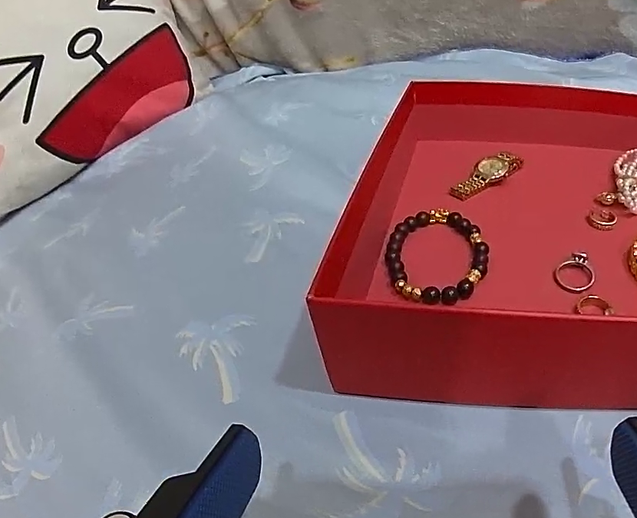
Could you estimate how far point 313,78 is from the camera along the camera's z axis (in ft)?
1.534

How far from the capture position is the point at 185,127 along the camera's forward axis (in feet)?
1.403

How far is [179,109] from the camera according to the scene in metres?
0.478

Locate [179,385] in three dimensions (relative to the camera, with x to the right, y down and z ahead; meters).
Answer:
(-0.062, 0.053, 0.196)

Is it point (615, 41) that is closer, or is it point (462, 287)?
point (462, 287)

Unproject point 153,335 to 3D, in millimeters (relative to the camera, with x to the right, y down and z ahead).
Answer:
(-84, 36, 225)

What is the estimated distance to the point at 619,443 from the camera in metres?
0.088

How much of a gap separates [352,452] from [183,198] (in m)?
0.242

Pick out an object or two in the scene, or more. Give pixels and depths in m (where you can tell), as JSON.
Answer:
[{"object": "shallow red box", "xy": [585, 361], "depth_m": 0.131}, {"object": "pearl hair clip", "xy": [629, 180], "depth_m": 0.241}, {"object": "dark bead bracelet", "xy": [437, 257]}, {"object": "cat-face cushion", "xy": [41, 77]}, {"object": "gold watch", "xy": [487, 174], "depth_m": 0.277}]

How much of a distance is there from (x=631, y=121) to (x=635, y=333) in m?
0.243

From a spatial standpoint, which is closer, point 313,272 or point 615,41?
point 313,272

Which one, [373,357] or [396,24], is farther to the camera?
[396,24]

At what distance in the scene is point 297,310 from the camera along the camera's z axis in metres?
0.221

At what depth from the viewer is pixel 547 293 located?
0.198m

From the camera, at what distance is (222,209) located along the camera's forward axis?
0.313 meters

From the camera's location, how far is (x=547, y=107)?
300 millimetres

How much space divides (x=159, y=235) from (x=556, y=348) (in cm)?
25.3

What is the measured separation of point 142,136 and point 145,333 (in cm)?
28.3
